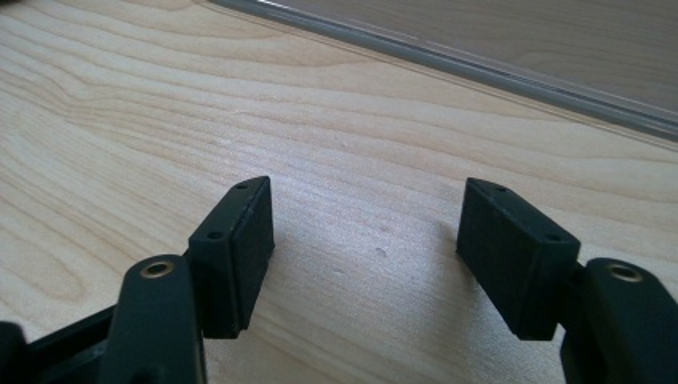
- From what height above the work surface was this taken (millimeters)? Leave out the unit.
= 103
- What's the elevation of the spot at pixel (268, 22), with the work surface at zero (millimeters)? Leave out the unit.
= 0
